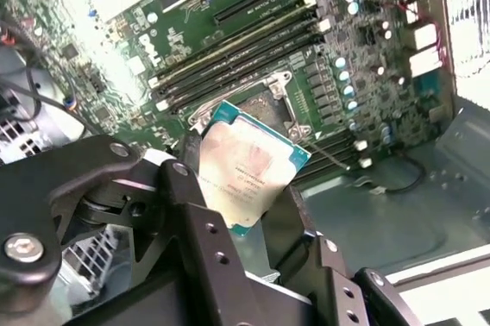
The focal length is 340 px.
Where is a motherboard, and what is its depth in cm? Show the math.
Location: (318, 67)
Edges: (53, 73), (437, 73)
Apparent size = 437 − 53 = 384 px
True size ≈ 33.3 cm
Depth = focal length × true size ÷ apparent size = 340 × 33.3 ÷ 384 = 29.5 cm
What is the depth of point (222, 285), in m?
0.071
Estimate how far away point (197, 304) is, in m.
0.069
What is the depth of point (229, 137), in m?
0.138
